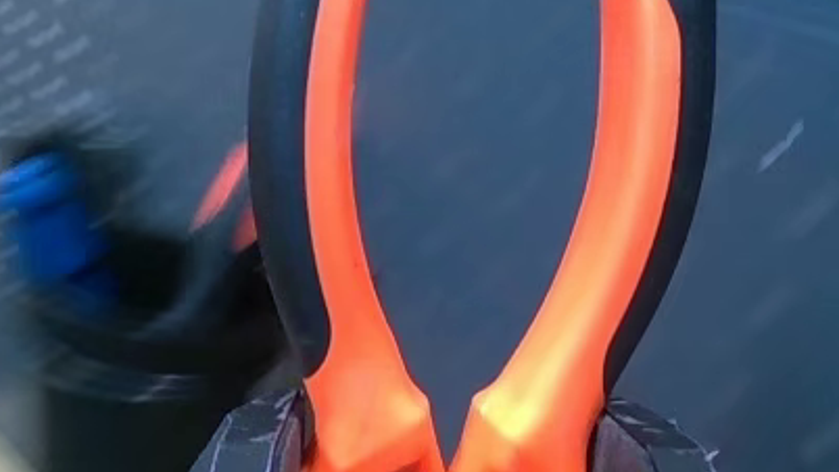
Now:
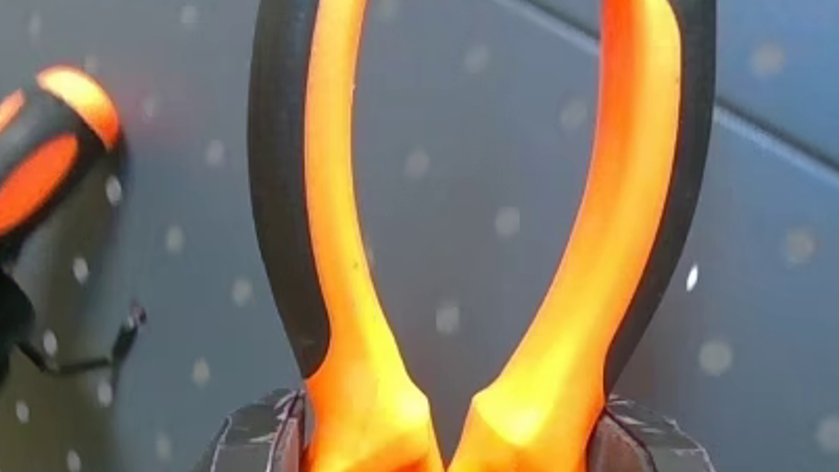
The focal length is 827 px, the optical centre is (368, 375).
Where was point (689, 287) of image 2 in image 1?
[752, 166]
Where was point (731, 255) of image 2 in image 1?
[780, 132]
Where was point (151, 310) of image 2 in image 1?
hidden
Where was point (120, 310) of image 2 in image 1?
hidden
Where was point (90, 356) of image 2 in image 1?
hidden
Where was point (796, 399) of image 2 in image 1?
out of view
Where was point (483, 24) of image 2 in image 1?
out of view
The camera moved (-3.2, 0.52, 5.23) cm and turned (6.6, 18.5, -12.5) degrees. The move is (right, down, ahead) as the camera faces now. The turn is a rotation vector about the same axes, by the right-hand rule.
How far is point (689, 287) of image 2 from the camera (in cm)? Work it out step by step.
Match in image 1: (752, 166)
Lens distortion: small
Without the rotation = (752, 166) rotated by (-6.6, -18.5, 12.5) degrees = (480, 330)
Parallax in x = 480 - 689 = -209 px
Pixels from centre = 480 - 368 = 112 px
Depth = (focal length · move right - pixels from centre · move ahead) / parallax = (827 · (-3.2) - 112 · 5.23) / (-209) = (-2646.4 - 585.76) / (-209) = -3232.16 / (-209) = 15.5 cm
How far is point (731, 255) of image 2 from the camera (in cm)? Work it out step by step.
Match in image 1: (780, 132)
Lens distortion: small
Without the rotation = (780, 132) rotated by (-6.6, -18.5, 12.5) degrees = (507, 307)
Parallax in x = 507 - 731 = -224 px
Pixels from centre = 507 - 368 = 139 px
Depth = (focal length · move right - pixels from centre · move ahead) / parallax = (827 · (-3.2) - 139 · 5.23) / (-224) = (-2646.4 - 726.97) / (-224) = -3373.37 / (-224) = 15.1 cm
